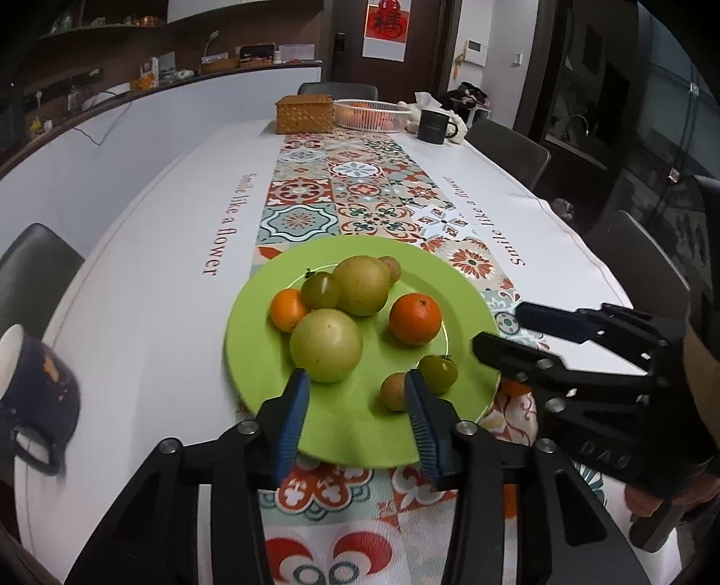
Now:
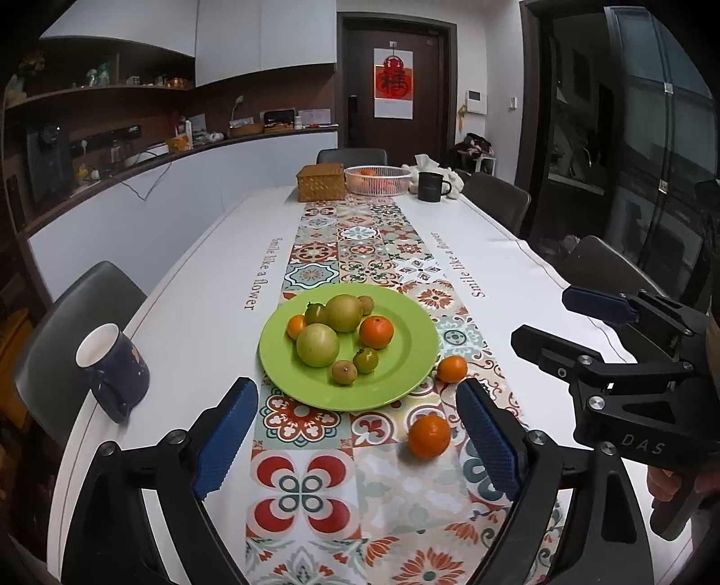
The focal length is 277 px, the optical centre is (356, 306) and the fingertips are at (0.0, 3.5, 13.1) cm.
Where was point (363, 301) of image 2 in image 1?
[389, 267]
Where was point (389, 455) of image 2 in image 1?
[451, 516]
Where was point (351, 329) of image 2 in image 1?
[373, 312]
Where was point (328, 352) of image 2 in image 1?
[347, 359]
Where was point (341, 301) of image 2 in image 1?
[359, 268]
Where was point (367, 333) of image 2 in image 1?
[405, 321]
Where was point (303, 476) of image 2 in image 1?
[328, 564]
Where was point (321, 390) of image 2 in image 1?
[340, 428]
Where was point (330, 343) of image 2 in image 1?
[350, 345]
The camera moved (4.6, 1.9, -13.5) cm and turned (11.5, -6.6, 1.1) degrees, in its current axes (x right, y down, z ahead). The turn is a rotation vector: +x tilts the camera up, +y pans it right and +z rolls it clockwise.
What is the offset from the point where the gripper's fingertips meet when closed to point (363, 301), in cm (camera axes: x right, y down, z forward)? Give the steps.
Same point in image 1: (389, 267)
Lens distortion: small
Without the rotation = (389, 267) rotated by (-11.5, 6.6, -1.1) degrees = (421, 322)
Parallax in x = 421 - 363 = 58 px
Pixels from centre = 421 - 356 = 65 px
Depth = (focal length × move right - pixels from centre × move ahead) / parallax = (277 × 4.6 - 65 × (-13.5)) / 58 = (1274.2 - (-877.5)) / 58 = 2151.7 / 58 = 37.1 cm
Right of the camera = (x - centre x) × depth / focal length = (363 - 356) × 37.1 / 277 = 0.9 cm
Down from the camera = (y - centre y) × depth / focal length = (301 - 306) × 37.1 / 277 = -0.7 cm
Offset = (right, down, depth) - fingertips = (0.9, -0.7, 37.1) - (0.0, 3.5, 13.1) = (0.9, -4.2, 24.0) cm
Between the fingers? no
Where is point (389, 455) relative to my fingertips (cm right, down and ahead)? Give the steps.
Same point in image 1: (451, 516)
Lens distortion: too large to triangulate
Estimated depth ≈ 23.1 cm
Right of the camera ≈ 3.1 cm
Down from the camera ≈ 14.0 cm
Offset = (right, down, depth) - fingertips = (3.1, 14.0, 23.1) - (0.0, 3.5, 13.1) = (3.1, 10.5, 10.0) cm
Between the fingers? no
